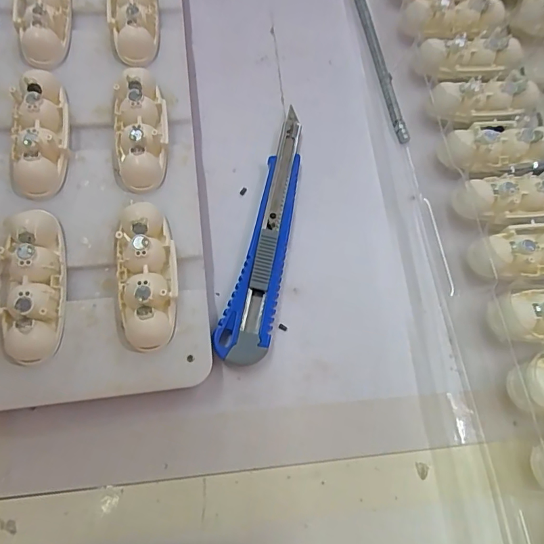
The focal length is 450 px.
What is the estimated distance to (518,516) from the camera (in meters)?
0.209

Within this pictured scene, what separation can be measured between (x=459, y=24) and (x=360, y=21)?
60mm

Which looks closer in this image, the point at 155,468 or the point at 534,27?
the point at 155,468

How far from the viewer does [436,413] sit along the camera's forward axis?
21.7cm

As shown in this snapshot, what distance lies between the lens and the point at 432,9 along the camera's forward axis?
26.2cm

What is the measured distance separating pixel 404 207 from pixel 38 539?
225mm

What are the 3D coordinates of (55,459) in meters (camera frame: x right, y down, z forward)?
(-0.090, 0.077, 0.192)

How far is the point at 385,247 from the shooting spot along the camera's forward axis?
0.776 ft

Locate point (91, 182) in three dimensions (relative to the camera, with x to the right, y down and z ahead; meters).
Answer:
(-0.085, -0.043, 0.209)

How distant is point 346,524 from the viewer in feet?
0.655

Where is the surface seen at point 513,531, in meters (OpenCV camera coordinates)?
(0.106, 0.113, 0.208)

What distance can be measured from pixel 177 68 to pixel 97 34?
4.6 centimetres

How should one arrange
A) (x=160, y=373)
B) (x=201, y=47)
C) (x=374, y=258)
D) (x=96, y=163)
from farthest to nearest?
(x=201, y=47), (x=374, y=258), (x=96, y=163), (x=160, y=373)

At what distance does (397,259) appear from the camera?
0.236 meters

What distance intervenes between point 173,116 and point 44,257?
0.303 ft

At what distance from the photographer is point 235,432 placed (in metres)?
0.204

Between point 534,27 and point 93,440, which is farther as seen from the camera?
point 534,27

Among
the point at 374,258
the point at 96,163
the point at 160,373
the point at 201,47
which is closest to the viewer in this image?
the point at 160,373

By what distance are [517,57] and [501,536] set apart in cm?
25.2

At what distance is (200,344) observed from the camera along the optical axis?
19.6 cm

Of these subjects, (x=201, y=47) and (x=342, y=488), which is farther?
(x=201, y=47)

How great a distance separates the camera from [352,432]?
0.693 feet
